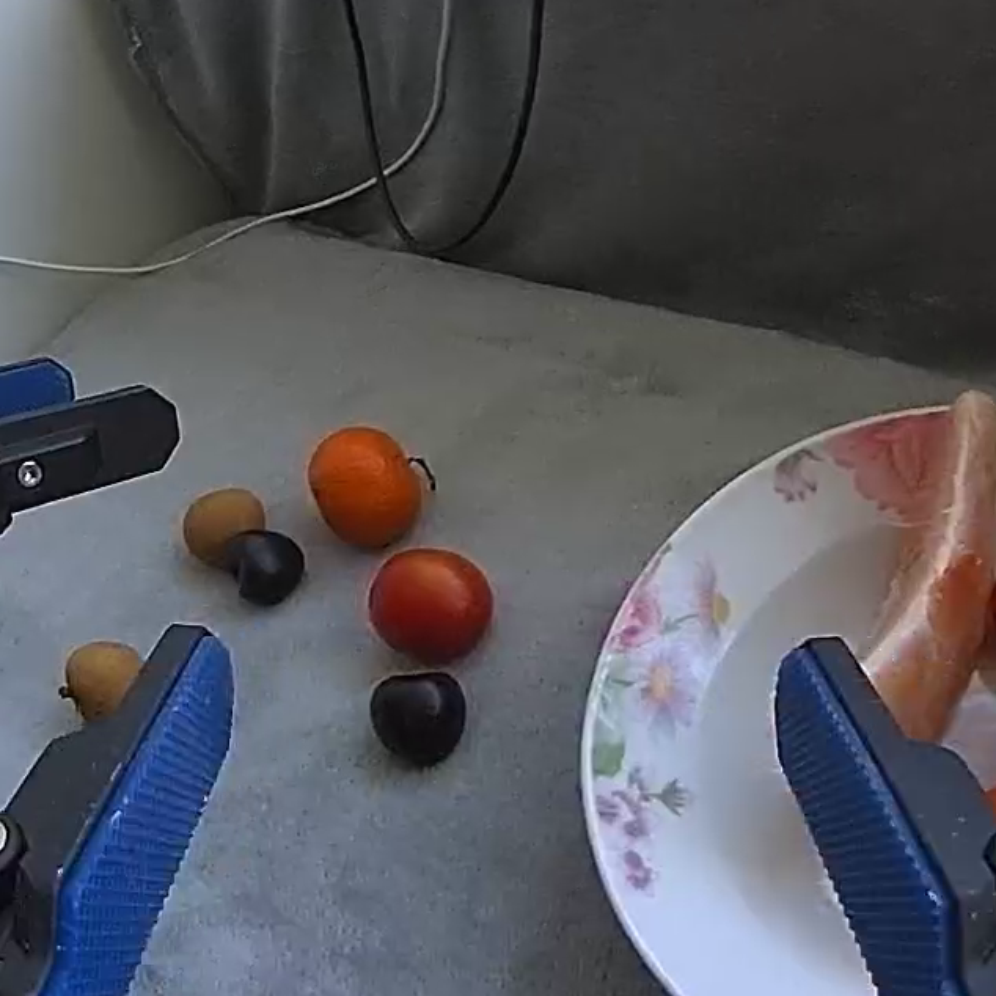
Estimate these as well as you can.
**Question:** After a horizontal flip of this frame, like a selfie preview, where would the floral plate seen at (704, 849) appear: right or left?
a) left
b) right
**Answer:** a)

**Question:** Suppose the picture is rotated 270 degrees counterclockwise. Is the floral plate seen at (704, 849) then in the bottom or top half?
a) top
b) bottom
**Answer:** b)

